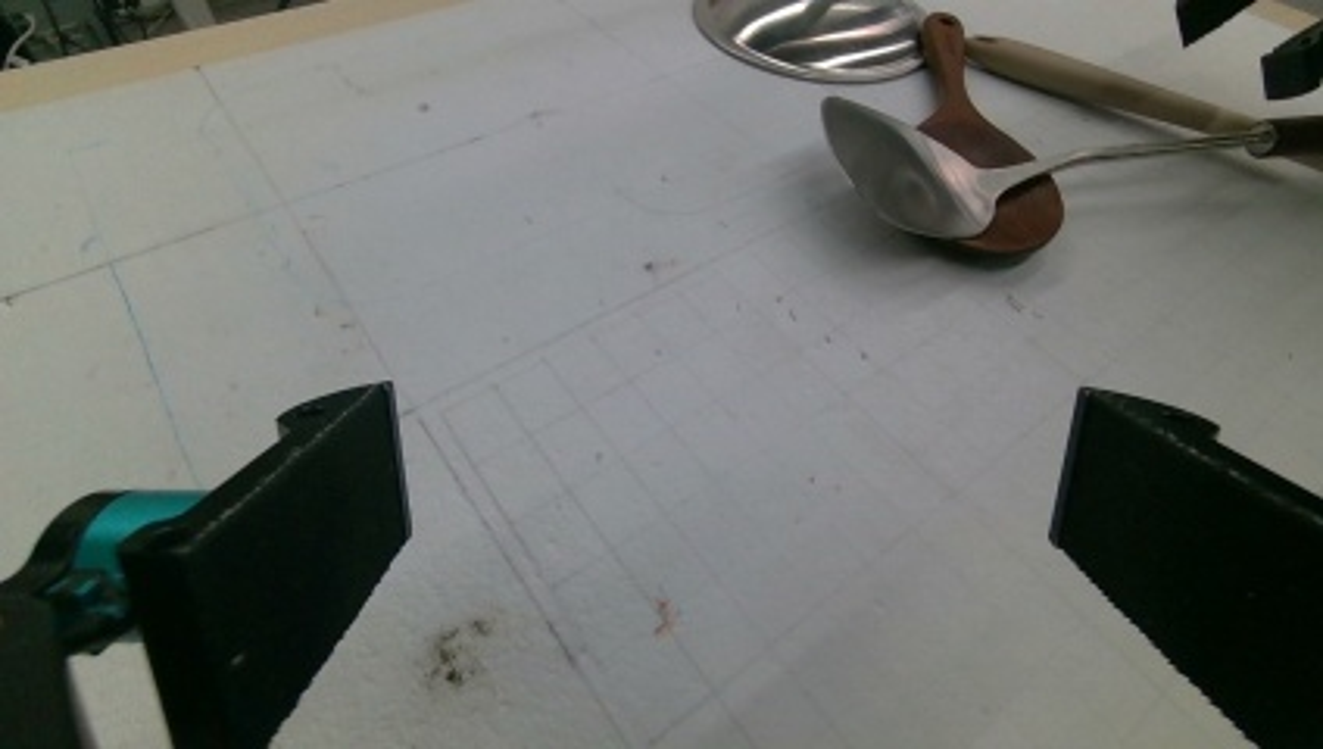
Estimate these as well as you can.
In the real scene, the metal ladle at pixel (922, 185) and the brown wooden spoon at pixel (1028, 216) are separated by 5.3 cm, point to point.
